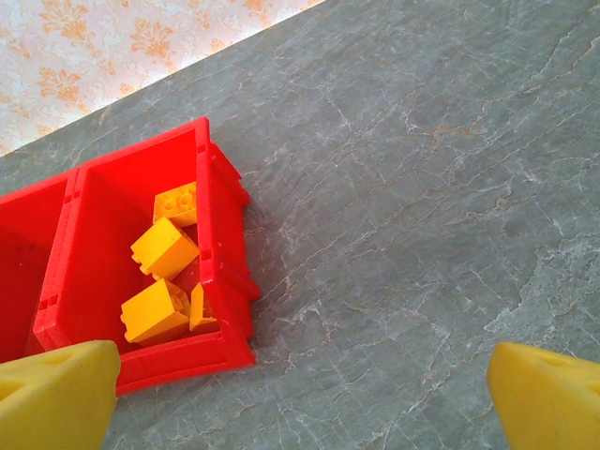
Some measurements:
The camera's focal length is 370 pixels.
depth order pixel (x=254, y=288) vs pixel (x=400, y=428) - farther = Pixel (x=254, y=288)
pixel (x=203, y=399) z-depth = 0.259 meters
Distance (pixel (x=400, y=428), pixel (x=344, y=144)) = 0.225 meters
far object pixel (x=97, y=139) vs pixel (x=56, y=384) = Pixel (x=97, y=139)
